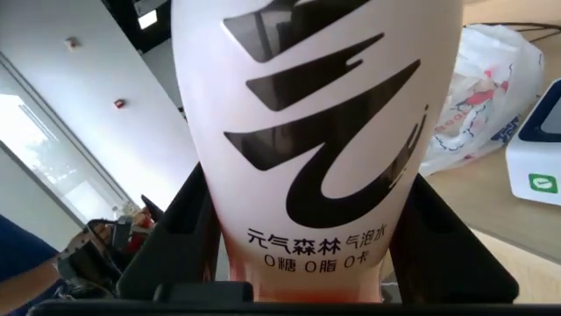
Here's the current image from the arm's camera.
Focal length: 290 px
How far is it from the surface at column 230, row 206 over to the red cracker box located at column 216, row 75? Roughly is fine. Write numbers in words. not in frame
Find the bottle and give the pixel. column 316, row 131
